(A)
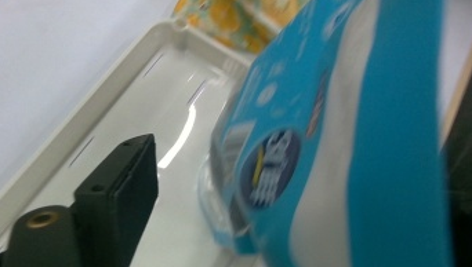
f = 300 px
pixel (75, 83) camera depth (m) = 0.302
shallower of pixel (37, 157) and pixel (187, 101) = pixel (37, 157)
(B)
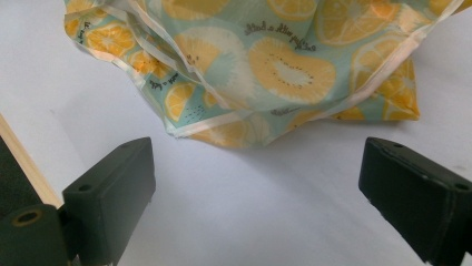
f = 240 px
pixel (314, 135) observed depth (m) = 0.169
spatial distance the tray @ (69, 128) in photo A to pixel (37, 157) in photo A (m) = 0.035
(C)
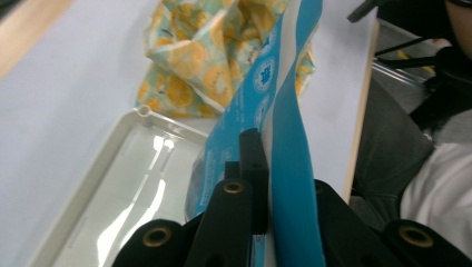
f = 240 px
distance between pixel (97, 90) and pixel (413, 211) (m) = 0.578
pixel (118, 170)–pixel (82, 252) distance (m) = 0.099
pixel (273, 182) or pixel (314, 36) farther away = pixel (314, 36)
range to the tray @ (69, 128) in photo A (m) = 0.260
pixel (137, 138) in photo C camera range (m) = 0.327
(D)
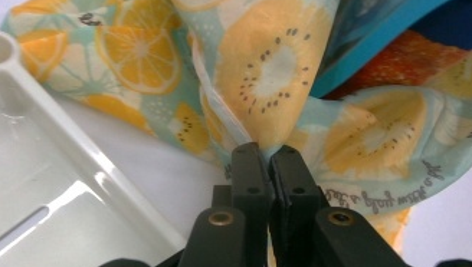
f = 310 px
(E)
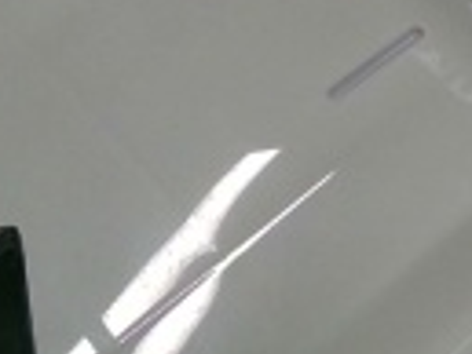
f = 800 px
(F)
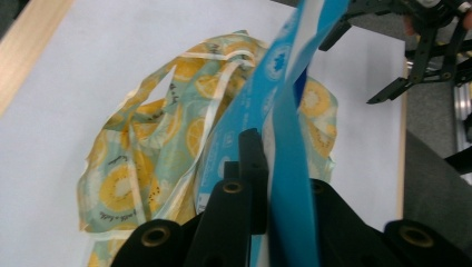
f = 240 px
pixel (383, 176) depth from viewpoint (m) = 0.326
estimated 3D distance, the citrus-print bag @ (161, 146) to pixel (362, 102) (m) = 0.299
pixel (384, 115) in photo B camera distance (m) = 0.154
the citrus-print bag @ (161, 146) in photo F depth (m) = 0.192
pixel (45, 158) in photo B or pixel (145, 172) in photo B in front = pixel (145, 172) in photo B
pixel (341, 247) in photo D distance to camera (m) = 0.061
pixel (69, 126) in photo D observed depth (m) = 0.110
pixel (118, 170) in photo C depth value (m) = 0.309
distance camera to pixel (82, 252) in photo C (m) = 0.274
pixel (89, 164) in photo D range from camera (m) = 0.116
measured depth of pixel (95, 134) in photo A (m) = 0.289
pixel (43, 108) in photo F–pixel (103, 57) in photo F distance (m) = 0.096
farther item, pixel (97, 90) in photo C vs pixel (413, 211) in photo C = pixel (413, 211) in photo C
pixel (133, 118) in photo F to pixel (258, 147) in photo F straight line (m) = 0.184
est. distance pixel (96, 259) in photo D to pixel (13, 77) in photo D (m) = 0.078
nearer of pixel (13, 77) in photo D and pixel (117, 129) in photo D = pixel (13, 77) in photo D
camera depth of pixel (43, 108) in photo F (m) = 0.292
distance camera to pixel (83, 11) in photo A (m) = 0.327
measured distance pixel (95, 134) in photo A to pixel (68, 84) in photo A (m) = 0.063
